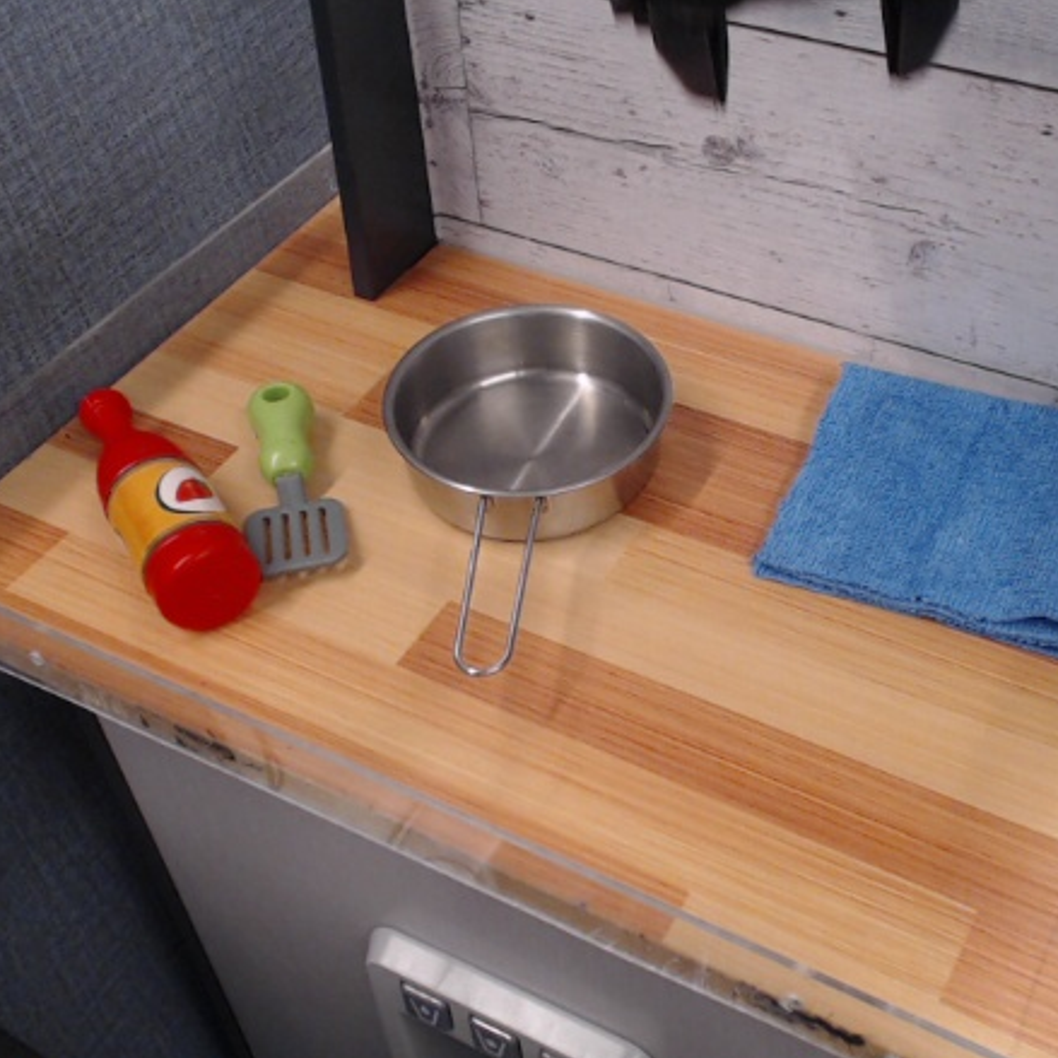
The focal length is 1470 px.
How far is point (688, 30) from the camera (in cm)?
38.4
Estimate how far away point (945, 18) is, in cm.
38.6
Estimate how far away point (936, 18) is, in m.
0.386
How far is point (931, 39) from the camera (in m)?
0.398
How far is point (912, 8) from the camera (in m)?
0.380
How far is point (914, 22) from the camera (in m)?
0.387
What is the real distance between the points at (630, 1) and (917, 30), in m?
0.077
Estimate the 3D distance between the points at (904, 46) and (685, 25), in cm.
6.4
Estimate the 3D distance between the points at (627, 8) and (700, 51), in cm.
2.2
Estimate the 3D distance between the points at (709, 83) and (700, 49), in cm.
2.2
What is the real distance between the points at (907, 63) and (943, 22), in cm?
2.4
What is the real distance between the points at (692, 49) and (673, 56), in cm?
0.6
